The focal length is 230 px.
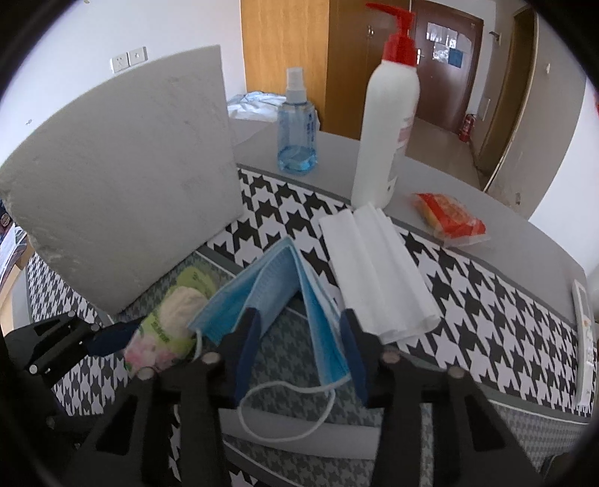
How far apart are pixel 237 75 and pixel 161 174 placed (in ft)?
4.860

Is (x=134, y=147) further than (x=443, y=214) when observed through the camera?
No

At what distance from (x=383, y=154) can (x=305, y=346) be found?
158mm

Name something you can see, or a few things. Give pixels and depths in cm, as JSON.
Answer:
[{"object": "table", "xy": [468, 277], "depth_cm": 17.3}, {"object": "folded blue mask", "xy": [285, 285], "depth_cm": 14.5}]

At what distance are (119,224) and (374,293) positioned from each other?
18.3cm

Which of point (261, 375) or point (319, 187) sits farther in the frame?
point (319, 187)

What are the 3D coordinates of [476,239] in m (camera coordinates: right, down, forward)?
(0.179, -0.016, 0.182)

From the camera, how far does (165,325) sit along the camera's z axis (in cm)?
10.9

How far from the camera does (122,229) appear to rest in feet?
0.399

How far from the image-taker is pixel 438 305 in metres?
0.159

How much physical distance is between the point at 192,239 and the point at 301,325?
4.59 inches

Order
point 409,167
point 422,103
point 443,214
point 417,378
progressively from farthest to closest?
point 422,103 > point 409,167 > point 443,214 > point 417,378

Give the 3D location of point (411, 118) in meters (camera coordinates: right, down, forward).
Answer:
(0.089, -0.109, 0.144)

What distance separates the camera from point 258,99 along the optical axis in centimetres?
115.8

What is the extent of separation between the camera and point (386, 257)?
0.166 metres

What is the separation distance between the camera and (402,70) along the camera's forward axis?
115 mm

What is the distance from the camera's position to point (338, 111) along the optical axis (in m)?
1.248

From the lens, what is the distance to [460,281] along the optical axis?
0.171m
